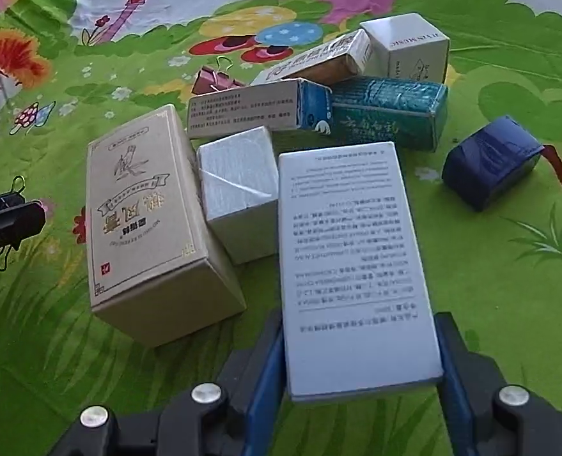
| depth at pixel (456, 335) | 9cm |
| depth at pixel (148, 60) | 31cm |
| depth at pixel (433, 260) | 17cm |
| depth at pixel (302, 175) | 13cm |
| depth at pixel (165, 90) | 28cm |
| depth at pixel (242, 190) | 16cm |
